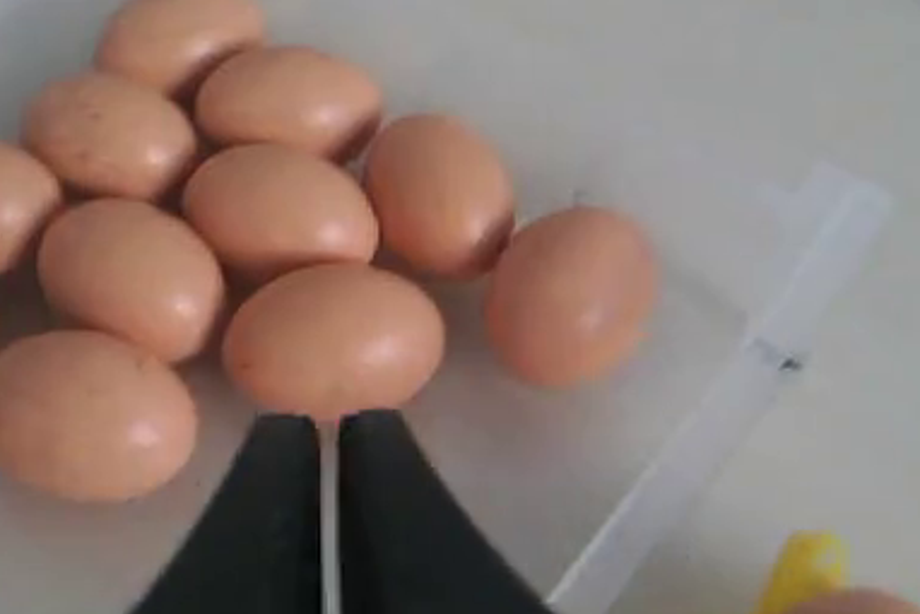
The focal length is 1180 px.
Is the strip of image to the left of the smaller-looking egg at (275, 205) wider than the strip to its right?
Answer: no
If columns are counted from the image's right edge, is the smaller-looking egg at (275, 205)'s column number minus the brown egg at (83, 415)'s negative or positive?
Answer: negative
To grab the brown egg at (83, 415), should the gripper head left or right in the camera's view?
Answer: left
